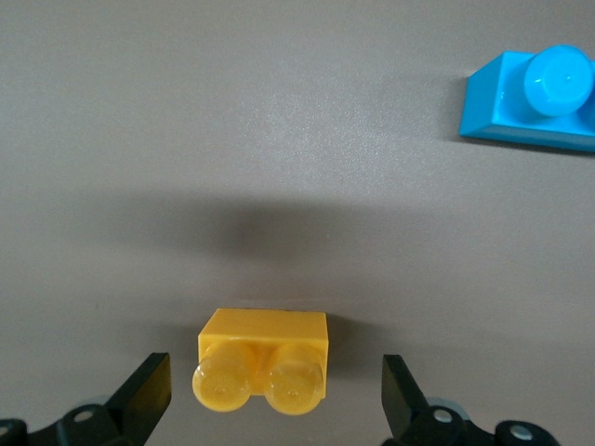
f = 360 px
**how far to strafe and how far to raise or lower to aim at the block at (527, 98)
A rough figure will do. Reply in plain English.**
Getting the TCP in line with the block at (527, 98) takes 100mm right and 115mm up.

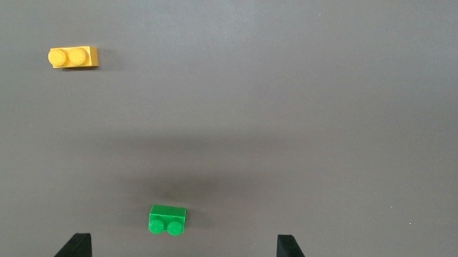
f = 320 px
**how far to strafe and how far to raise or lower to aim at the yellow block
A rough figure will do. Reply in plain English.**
Getting the TCP in line with the yellow block takes 212mm left and 136mm up.

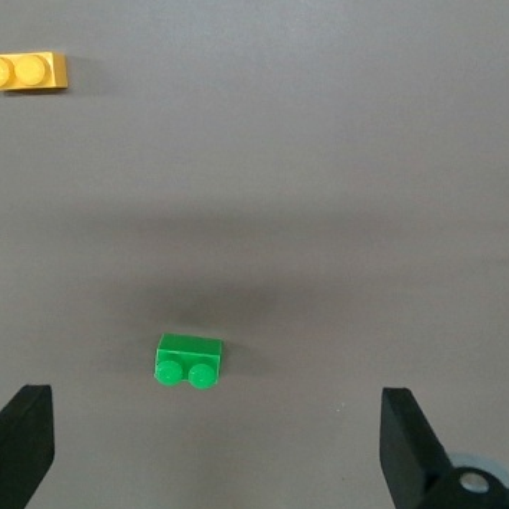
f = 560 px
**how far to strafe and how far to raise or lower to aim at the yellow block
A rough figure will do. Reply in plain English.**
Getting the TCP in line with the yellow block takes 188mm left and 139mm up.

